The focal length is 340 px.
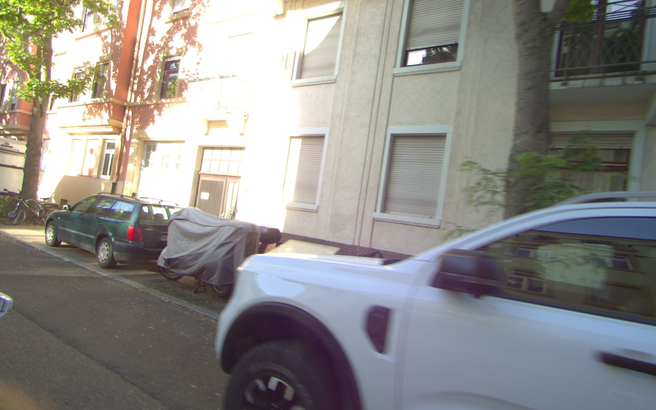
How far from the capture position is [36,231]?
10511 millimetres

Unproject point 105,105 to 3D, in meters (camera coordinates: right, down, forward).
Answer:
(-9.26, -4.32, 13.96)

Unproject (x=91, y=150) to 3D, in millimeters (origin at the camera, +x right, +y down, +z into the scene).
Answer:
(-11027, -2841, 15609)

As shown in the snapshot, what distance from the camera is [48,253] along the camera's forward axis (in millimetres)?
7667

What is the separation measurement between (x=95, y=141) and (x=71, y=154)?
7.42 ft

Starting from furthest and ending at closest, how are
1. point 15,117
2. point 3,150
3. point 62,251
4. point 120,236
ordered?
point 15,117
point 3,150
point 62,251
point 120,236

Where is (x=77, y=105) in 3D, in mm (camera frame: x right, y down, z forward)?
(-11281, -4700, 15080)

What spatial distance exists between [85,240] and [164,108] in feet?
23.2

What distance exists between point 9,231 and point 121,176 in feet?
14.9

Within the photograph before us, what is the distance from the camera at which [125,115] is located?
13964 mm

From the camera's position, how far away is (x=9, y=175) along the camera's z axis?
12311 mm

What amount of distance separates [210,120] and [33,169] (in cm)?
614

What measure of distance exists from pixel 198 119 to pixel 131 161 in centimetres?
460

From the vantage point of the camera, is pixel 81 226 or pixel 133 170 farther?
pixel 133 170

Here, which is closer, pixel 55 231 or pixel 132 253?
pixel 132 253

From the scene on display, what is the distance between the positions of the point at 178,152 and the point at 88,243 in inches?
342

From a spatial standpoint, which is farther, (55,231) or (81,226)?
(55,231)

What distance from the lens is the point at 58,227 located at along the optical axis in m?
8.09

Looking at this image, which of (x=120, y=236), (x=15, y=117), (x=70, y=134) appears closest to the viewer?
(x=120, y=236)

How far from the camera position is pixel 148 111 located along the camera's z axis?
13.3m

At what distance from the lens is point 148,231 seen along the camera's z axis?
675 cm

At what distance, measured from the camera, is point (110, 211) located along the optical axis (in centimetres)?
715

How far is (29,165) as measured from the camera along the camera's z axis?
1151 cm
